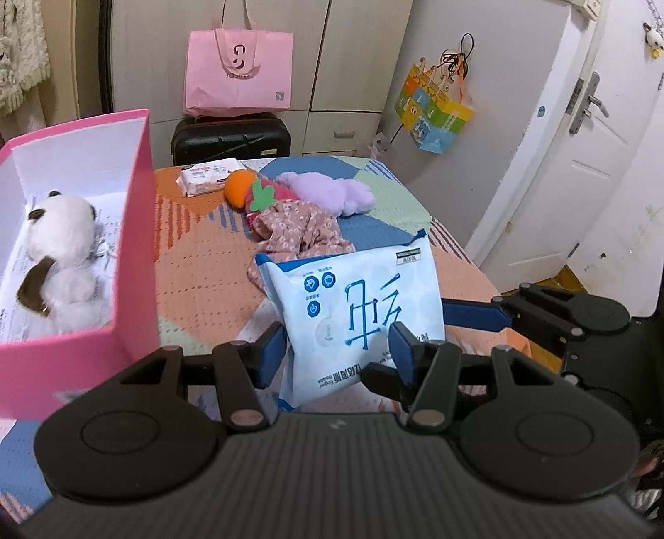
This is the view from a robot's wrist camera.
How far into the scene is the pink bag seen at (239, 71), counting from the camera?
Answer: Roughly 749 mm.
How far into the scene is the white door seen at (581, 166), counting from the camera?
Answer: Roughly 821 mm.
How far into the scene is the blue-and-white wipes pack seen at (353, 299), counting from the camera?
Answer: Roughly 158 mm.
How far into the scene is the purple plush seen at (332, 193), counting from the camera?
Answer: Roughly 350 mm.
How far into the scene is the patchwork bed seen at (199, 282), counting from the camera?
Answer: Roughly 267 mm.
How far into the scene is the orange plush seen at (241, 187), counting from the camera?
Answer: Roughly 337 mm.
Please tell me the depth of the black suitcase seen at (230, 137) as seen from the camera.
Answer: Roughly 801 mm.
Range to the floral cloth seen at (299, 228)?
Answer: Roughly 295 mm.
